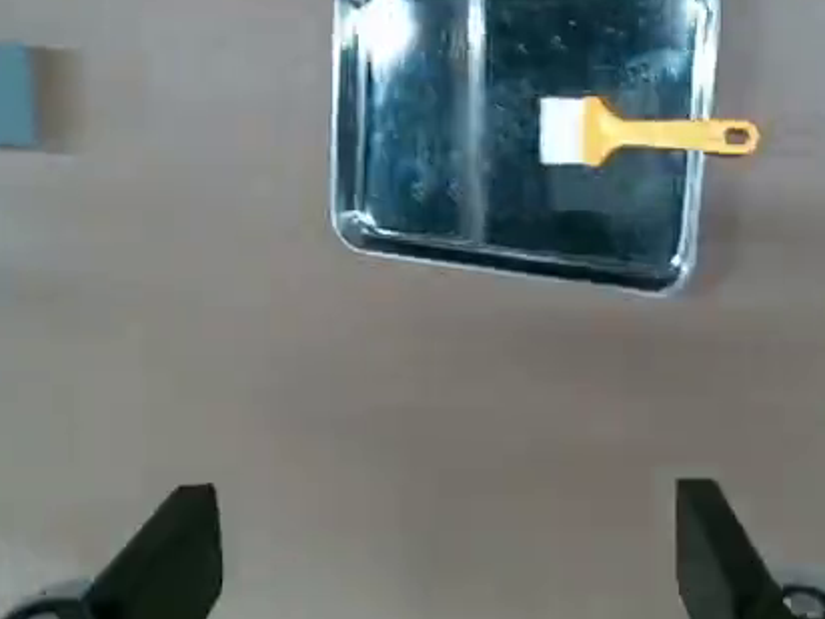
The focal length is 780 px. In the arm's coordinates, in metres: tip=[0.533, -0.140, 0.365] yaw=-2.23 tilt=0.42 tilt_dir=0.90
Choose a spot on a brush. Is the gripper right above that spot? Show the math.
Brush: pixel (581, 131)
Going straight down, the gripper lands at: (720, 239)
Gap right in the image ≈ -0.088 m
Gap up in the image ≈ 0.068 m
Image right, in the arm's axes = (cos(yaw), sin(yaw)) = (cos(-2.23), sin(-2.23)) = (-0.612, -0.790)
Image up, in the arm's axes = (-sin(yaw), cos(yaw)) = (0.790, -0.612)
Move = gap right × image right + gap up × image up = -0.088 × (-0.612, -0.790) + 0.068 × (0.790, -0.612) = (0.108, 0.028) m
New position = tip + move = (0.533, -0.140) + (0.108, 0.028) = (0.641, -0.112) m
Length of the move = √(0.108² + 0.028²) = 0.112 m
Lined up (within 0.02 m)? 0.112 ≥ 0.02, so no
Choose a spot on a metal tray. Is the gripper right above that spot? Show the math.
Metal tray: pixel (451, 51)
Going straight down, the gripper lands at: (720, 239)
Gap right in the image ≈ -0.184 m
Gap up in the image ≈ 0.125 m
Image right, in the arm's axes = (cos(yaw), sin(yaw)) = (cos(-2.23), sin(-2.23)) = (-0.612, -0.790)
Image up, in the arm's axes = (-sin(yaw), cos(yaw)) = (0.790, -0.612)
Move = gap right × image right + gap up × image up = -0.184 × (-0.612, -0.790) + 0.125 × (0.790, -0.612) = (0.211, 0.069) m
New position = tip + move = (0.533, -0.140) + (0.211, 0.069) = (0.744, -0.071) m
Length of the move = √(0.211² + 0.069²) = 0.222 m
Lined up (within 0.02 m)? 0.222 ≥ 0.02, so no
